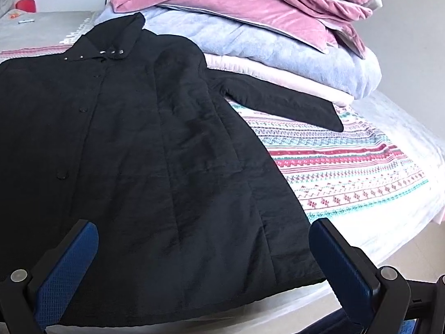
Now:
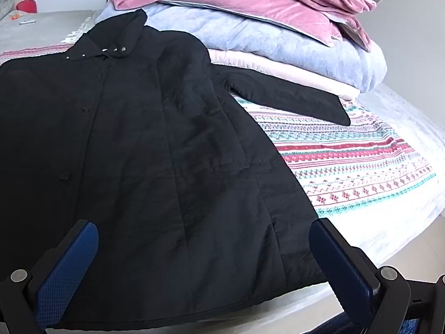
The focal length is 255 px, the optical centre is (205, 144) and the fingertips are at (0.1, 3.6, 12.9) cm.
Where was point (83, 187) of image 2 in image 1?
[79, 185]
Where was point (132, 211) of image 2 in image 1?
[126, 209]
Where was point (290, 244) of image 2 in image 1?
[281, 246]
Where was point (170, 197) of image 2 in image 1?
[164, 197]
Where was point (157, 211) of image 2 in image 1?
[151, 211]
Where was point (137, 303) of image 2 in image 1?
[130, 299]
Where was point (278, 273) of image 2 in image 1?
[268, 274]
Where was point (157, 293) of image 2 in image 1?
[150, 289]
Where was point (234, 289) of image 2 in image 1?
[225, 288]
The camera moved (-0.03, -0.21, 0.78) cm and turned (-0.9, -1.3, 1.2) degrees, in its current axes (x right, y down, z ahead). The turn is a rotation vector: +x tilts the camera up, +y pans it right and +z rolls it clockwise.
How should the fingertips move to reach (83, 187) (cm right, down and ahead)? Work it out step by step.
In image 1: (79, 185)
Lens distortion: too large to triangulate
Depth by eye ≈ 25.8 cm
Right of the camera ≈ -13.6 cm
Down from the camera ≈ 4.8 cm
From the fingertips = (right, down, depth) - fingertips = (-13.6, 4.8, 25.8) - (0.1, 3.6, 12.9) = (-13.7, 1.2, 12.9) cm
Between the fingers? no
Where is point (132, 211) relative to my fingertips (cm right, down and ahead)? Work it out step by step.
In image 1: (126, 209)
Lens distortion: small
With the camera's turn undone = (126, 209) rotated by (0.9, 1.3, -1.2) degrees = (134, 206)
Parallax in y = 206 - 211 = -5 px, too small to triangulate
Depth by eye ≈ 24.9 cm
Right of the camera ≈ -7.6 cm
Down from the camera ≈ 6.9 cm
From the fingertips = (right, down, depth) - fingertips = (-7.6, 6.9, 24.9) - (0.1, 3.6, 12.9) = (-7.7, 3.3, 12.0) cm
Between the fingers? no
